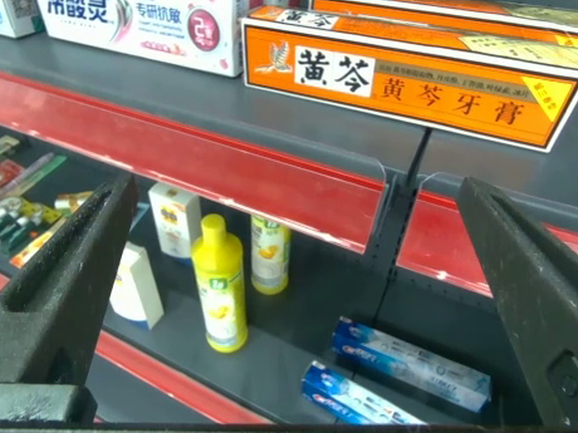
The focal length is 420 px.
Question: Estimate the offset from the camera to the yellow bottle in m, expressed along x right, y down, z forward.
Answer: (-0.054, 0.040, 0.463)

